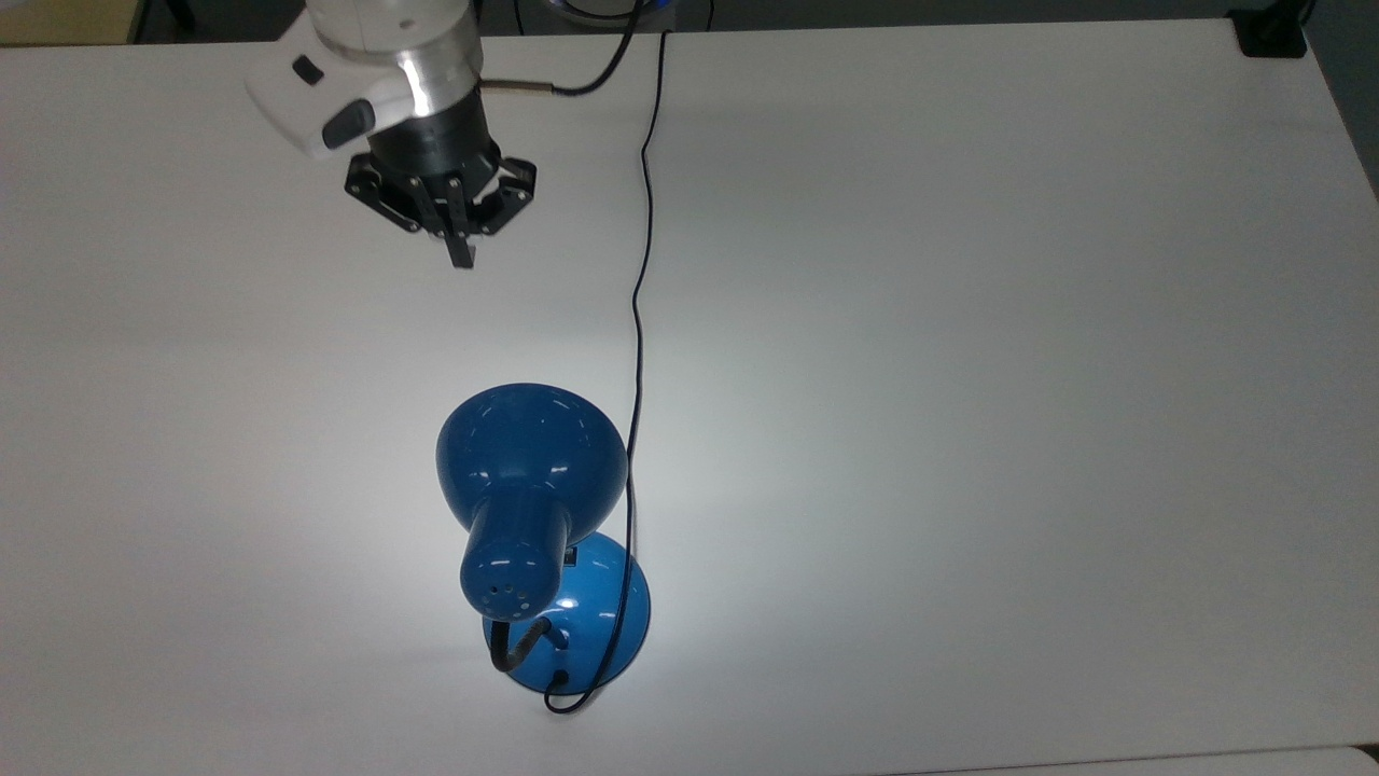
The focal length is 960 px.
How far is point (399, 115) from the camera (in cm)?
53.9
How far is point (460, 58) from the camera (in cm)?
53.6
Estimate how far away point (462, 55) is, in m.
0.535
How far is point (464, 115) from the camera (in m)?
0.577
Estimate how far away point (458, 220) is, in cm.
67.2
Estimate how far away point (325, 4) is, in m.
0.493
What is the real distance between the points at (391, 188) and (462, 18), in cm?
17.7
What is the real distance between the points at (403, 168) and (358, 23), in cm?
11.2
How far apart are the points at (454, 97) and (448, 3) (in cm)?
5.7
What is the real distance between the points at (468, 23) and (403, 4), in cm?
4.7
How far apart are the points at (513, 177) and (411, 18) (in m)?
0.156
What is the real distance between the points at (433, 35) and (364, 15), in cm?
3.6
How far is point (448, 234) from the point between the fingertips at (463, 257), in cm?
3.7
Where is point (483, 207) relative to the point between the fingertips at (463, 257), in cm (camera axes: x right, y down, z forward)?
2.4, -2.9, -4.5
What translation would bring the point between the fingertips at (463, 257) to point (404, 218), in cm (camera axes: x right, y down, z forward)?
-2.9, -2.0, -5.5
